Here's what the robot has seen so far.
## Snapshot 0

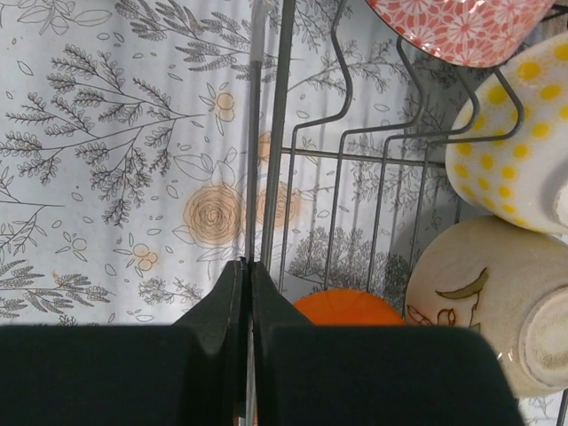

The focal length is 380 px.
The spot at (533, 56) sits 200 mm from the camera.
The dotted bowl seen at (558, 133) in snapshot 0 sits 188 mm from the camera.
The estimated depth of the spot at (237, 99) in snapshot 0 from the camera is 238 mm.
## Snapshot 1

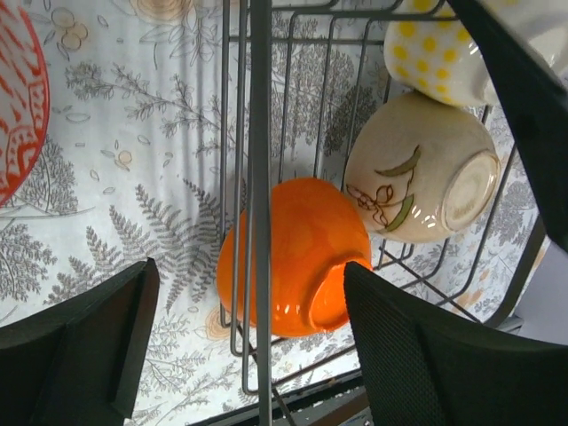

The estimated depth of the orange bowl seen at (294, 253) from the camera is 218 mm.
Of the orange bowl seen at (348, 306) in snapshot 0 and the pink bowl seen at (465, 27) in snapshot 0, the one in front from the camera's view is the pink bowl.
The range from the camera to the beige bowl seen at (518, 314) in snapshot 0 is 212 mm.
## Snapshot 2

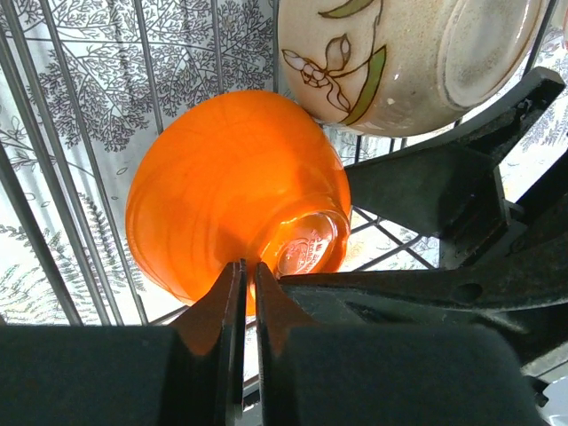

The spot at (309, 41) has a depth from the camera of 160 mm.
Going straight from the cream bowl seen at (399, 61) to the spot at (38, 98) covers 143 mm.
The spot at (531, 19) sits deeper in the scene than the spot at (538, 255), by 52 mm.
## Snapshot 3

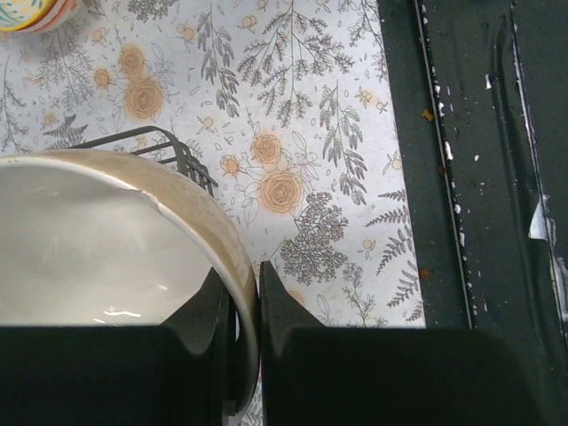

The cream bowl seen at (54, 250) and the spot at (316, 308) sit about 252 mm from each other.
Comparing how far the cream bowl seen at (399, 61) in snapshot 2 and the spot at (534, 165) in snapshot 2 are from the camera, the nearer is the cream bowl seen at (399, 61) in snapshot 2.
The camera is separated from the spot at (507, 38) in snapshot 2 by 161 mm.
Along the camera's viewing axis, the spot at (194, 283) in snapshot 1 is 274 mm out.
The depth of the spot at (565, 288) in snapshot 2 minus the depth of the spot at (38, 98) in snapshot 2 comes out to -46 mm.
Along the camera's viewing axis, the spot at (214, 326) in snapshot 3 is 81 mm out.
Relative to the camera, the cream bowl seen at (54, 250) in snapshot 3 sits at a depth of 147 mm.
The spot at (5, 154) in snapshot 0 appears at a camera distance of 207 mm.
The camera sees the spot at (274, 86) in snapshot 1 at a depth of 249 mm.
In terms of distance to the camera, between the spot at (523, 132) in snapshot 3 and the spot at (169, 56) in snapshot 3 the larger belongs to the spot at (169, 56) in snapshot 3.
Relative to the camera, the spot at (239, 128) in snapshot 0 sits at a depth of 240 mm.
